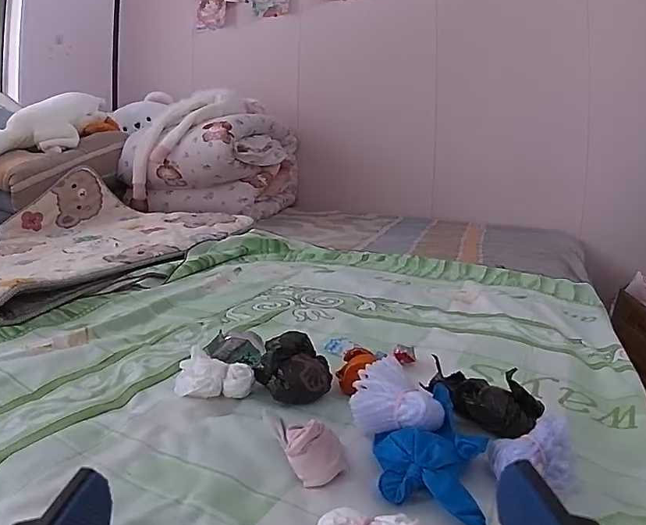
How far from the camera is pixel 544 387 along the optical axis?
1.636 feet

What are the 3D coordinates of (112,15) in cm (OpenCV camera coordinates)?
(-117.8, -148.7, 233.8)

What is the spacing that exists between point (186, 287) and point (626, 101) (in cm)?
164.6

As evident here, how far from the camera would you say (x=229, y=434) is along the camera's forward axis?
0.399 meters

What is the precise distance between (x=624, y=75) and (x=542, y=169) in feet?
1.704

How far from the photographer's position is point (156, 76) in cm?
234.0

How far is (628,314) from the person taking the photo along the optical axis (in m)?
1.369

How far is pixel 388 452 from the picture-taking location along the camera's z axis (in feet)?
1.123

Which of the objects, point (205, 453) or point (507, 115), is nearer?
point (205, 453)

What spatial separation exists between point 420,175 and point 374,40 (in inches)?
23.54

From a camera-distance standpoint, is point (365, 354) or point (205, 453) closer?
point (205, 453)

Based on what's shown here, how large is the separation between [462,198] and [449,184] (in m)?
0.071

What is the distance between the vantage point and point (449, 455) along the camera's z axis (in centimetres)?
32.5

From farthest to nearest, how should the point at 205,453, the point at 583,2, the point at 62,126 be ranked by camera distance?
the point at 62,126, the point at 583,2, the point at 205,453

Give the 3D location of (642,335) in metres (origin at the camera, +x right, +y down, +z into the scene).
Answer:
(1.064, 0.198, 1.325)

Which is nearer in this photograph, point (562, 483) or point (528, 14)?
point (562, 483)

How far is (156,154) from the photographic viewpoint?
1.656m

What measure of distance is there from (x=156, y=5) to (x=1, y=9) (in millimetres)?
849

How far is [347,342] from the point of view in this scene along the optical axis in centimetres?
57.9

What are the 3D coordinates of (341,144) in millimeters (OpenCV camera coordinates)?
(79, -501, 1999)

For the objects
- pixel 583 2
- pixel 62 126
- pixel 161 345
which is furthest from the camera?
pixel 62 126

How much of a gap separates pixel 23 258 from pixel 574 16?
1.991 meters

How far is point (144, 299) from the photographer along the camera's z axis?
796 millimetres
